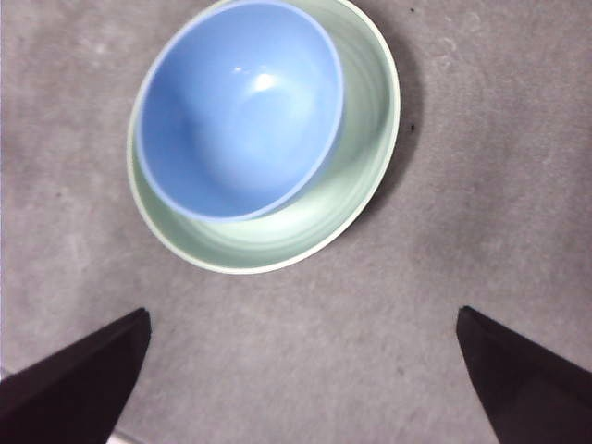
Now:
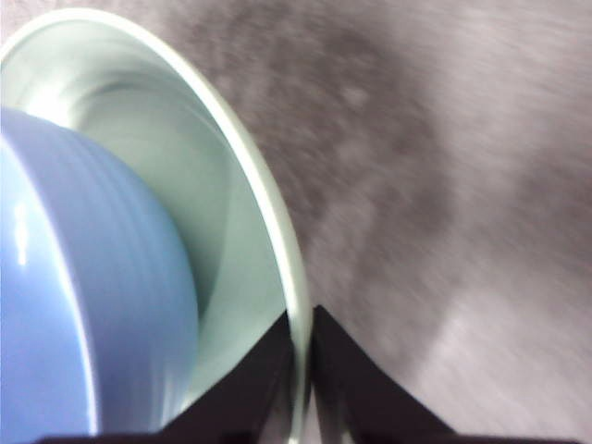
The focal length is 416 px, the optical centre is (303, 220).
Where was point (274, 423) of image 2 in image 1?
on the gripper
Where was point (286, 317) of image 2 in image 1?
on the gripper
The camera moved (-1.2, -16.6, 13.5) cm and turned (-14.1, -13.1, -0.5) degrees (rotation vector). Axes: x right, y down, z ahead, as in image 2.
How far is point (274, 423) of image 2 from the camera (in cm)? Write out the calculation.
Same point in image 1: it moves with the camera, so can't triangulate
Depth by eye ~ 8.2 cm
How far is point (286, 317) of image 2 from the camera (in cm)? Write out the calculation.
Same point in image 1: it moves with the camera, so can't triangulate
Depth by eye ~ 11.4 cm
